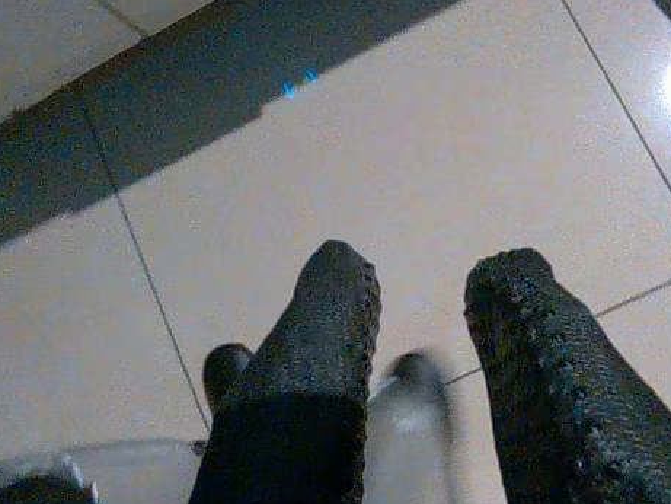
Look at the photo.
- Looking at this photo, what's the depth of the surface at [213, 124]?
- 71.2 centimeters
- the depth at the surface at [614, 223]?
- 60.8 centimeters
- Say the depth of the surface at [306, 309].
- 7.8 centimeters
